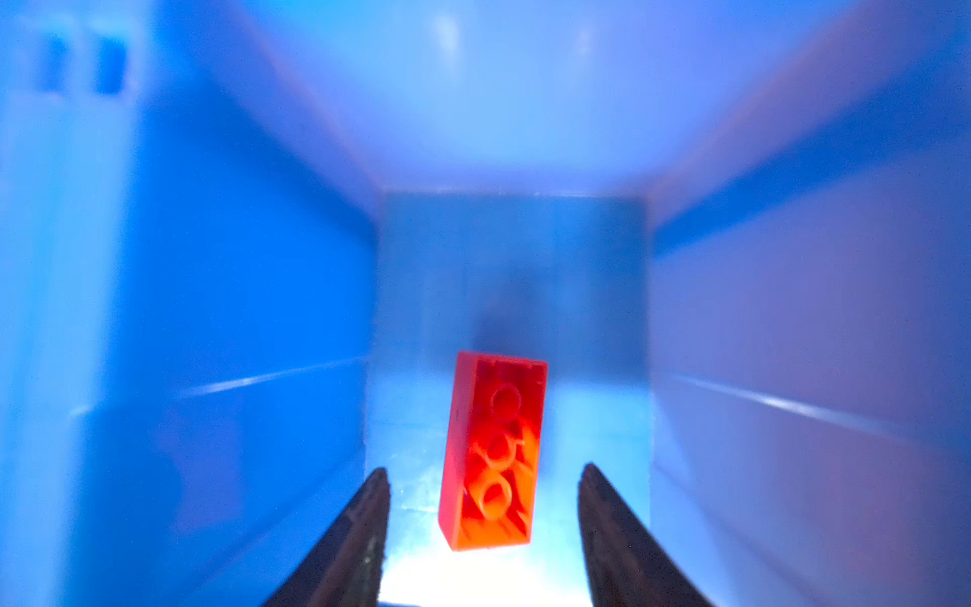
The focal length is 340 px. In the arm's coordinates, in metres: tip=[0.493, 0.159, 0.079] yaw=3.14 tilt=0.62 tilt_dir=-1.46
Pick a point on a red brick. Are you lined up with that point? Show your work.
Red brick: at (491, 451)
Going straight down, the gripper lands at: (481, 461)
Error right in the image ≈ 0.003 m
Error up in the image ≈ 0.003 m
Image right, in the arm's axes = (cos(yaw), sin(yaw)) = (cos(3.14), sin(3.14)) = (-1.000, 0.002)
Image up, in the arm's axes = (-sin(yaw), cos(yaw)) = (-0.002, -1.000)
Move = error right · image right + error up · image up = 0.003 · (-1.000, 0.002) + 0.003 · (-0.002, -1.000) = (-0.003, -0.003) m
Target = tip + move = (0.493, 0.159) + (-0.003, -0.003) = (0.490, 0.156) m
Distance to move = √((-0.003)² + (-0.003)²) = 0.004 m
Lined up (within 0.02 m)? 0.004 < 0.02, so yes
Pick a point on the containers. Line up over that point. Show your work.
Containers: at (210, 263)
Going straight down, the gripper lands at: (481, 461)
Error right in the image ≈ -0.058 m
Error up in the image ≈ 0.055 m
Image right, in the arm's axes = (cos(yaw), sin(yaw)) = (cos(3.14), sin(3.14)) = (-1.000, 0.002)
Image up, in the arm's axes = (-sin(yaw), cos(yaw)) = (-0.002, -1.000)
Move = error right · image right + error up · image up = -0.058 · (-1.000, 0.002) + 0.055 · (-0.002, -1.000) = (0.058, -0.055) m
Target = tip + move = (0.493, 0.159) + (0.058, -0.055) = (0.551, 0.104) m
Distance to move = √(0.058² + (-0.055)²) = 0.080 m
Lined up already (within 0.02 m)? 0.080 ≥ 0.02, so no
